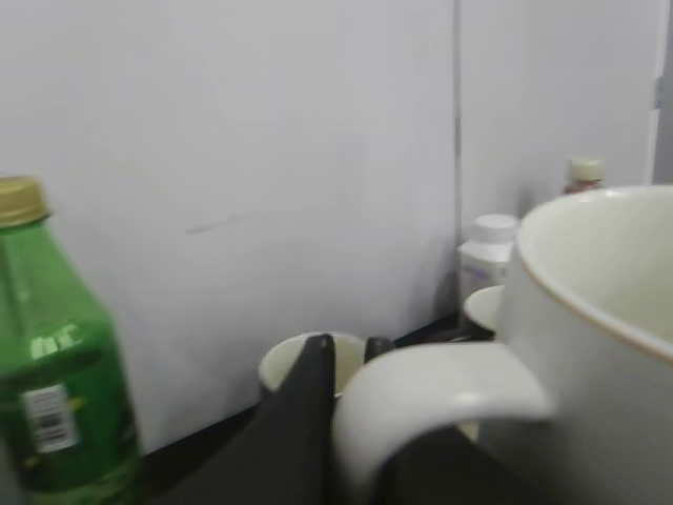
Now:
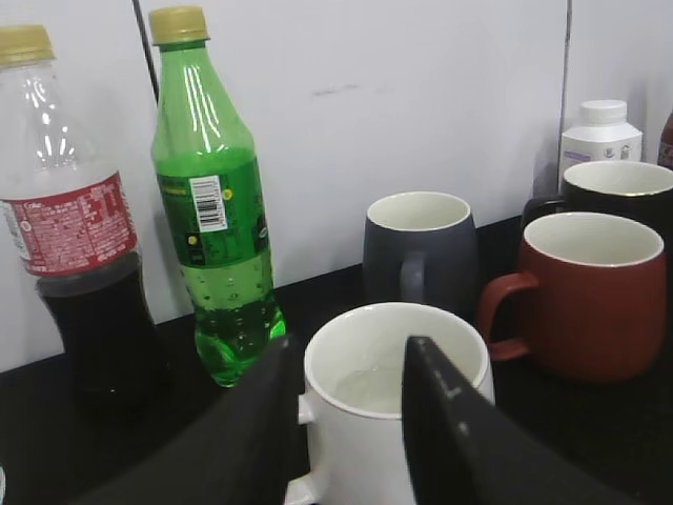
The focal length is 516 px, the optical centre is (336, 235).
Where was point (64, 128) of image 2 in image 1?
out of view
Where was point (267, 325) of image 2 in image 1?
out of view
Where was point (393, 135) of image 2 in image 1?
[289, 262]
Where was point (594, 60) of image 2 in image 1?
[483, 171]
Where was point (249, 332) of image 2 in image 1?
out of view
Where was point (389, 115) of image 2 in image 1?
[283, 242]
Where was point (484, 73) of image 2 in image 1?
[379, 191]
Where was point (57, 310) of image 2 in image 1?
out of view
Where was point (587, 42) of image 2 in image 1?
[475, 155]
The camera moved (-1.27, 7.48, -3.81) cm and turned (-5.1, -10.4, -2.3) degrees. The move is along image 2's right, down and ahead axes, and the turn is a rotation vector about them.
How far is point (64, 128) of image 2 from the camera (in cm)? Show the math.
Match in image 1: out of view, so can't triangulate
Depth: about 28.8 cm
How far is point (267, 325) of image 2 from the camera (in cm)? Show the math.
Match in image 1: out of view, so can't triangulate
Depth: about 35.1 cm
